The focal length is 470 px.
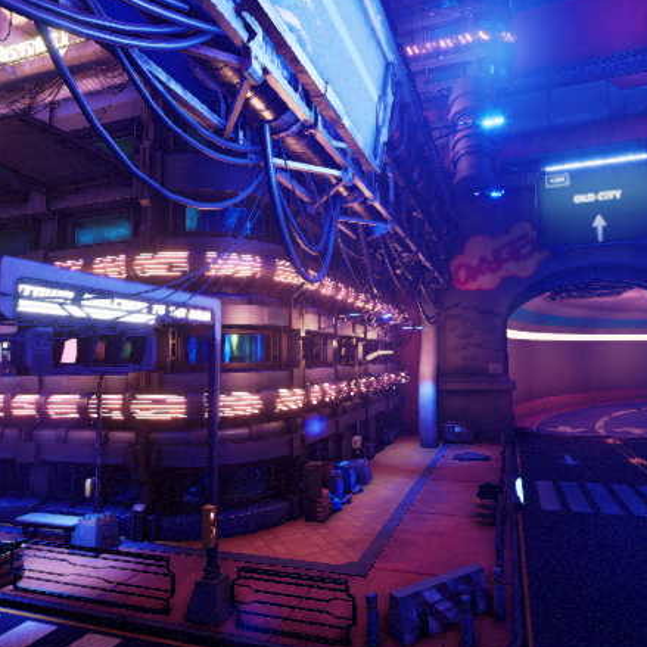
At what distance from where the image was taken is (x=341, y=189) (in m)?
14.2

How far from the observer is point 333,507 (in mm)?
18018

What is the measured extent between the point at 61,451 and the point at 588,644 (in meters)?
17.0

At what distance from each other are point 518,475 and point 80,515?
18666mm

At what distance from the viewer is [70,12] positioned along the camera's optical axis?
5312mm

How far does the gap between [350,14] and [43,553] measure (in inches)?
678

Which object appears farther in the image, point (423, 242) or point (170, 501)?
point (423, 242)

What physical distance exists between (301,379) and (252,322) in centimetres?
303

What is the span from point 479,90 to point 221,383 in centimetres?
2748

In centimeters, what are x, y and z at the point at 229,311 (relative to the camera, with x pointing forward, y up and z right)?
(1645, 42, -319)

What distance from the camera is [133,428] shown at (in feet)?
52.8

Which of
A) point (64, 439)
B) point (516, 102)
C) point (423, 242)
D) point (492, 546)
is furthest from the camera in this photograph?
point (516, 102)

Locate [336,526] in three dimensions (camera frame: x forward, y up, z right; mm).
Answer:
(16433, -7008, 512)

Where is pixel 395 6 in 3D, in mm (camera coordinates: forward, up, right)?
(47624, 32737, 7568)

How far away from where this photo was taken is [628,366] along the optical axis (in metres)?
59.6

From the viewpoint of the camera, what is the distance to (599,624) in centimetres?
1016

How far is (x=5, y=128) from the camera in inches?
560

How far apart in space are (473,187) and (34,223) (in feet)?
82.8

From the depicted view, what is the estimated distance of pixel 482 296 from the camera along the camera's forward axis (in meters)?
33.2

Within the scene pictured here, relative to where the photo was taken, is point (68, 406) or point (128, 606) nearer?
point (128, 606)

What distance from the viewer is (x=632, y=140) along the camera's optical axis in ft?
105

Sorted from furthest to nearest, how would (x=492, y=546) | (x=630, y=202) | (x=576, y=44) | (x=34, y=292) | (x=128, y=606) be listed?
1. (x=576, y=44)
2. (x=630, y=202)
3. (x=492, y=546)
4. (x=128, y=606)
5. (x=34, y=292)

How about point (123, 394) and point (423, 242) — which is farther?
point (423, 242)
